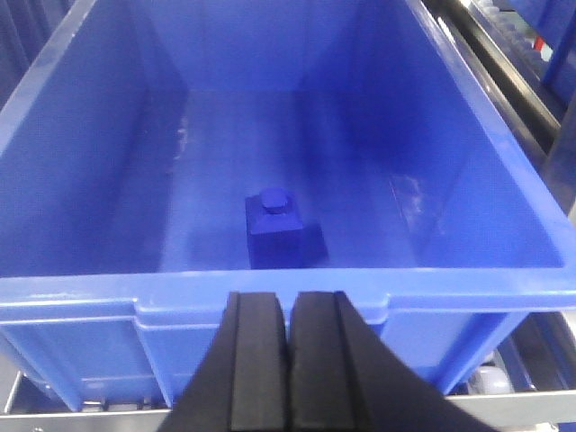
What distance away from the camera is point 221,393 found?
7.7 centimetres

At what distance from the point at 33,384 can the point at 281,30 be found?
0.476 meters

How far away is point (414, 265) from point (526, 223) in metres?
0.168

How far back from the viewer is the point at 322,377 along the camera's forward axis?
3.22 inches

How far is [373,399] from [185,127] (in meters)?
0.543

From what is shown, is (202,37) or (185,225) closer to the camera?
(185,225)

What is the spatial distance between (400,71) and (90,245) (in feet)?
1.198

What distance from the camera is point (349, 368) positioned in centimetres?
8.3

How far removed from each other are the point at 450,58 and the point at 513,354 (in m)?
0.254

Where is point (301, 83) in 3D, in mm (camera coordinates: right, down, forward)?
(15, -168, 636)

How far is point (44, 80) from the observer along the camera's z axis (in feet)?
1.114

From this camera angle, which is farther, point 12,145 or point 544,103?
point 544,103

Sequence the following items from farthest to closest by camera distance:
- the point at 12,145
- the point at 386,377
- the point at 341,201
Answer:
the point at 341,201 > the point at 12,145 > the point at 386,377

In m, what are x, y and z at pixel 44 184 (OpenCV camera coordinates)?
(-0.181, -0.013, 0.330)

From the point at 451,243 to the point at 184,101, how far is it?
1.341 feet

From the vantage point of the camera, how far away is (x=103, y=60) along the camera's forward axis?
0.458 m

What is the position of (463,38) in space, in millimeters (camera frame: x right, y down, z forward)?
(297, -279, 771)

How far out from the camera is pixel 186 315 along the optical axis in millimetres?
212

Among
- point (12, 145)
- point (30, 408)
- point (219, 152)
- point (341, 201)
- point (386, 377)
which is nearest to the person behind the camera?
point (386, 377)

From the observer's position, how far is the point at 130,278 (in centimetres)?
22.1

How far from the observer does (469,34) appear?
760mm

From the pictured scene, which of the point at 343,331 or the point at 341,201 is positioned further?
the point at 341,201

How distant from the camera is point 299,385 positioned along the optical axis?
0.080 m
